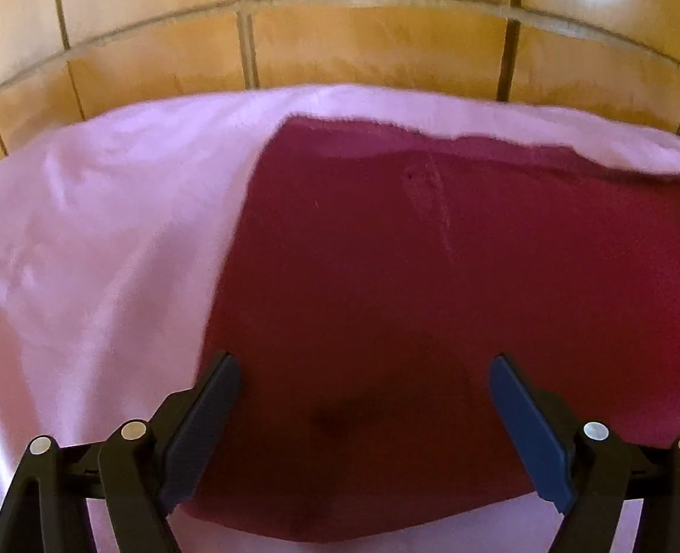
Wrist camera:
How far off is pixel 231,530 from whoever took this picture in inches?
Roughly 5.2 inches.
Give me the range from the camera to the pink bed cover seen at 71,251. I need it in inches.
Roughly 10.3 inches.
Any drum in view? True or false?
False.
